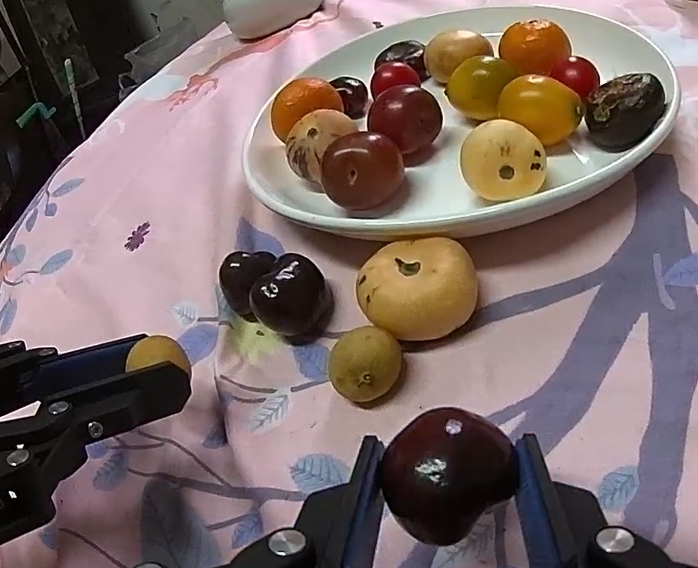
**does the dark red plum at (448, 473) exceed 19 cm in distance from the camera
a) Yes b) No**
b

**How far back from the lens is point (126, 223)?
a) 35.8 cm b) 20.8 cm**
a

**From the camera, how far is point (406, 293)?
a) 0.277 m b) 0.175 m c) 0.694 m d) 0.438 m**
b

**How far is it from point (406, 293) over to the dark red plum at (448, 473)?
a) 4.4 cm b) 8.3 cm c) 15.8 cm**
b

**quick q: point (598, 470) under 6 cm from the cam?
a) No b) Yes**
a

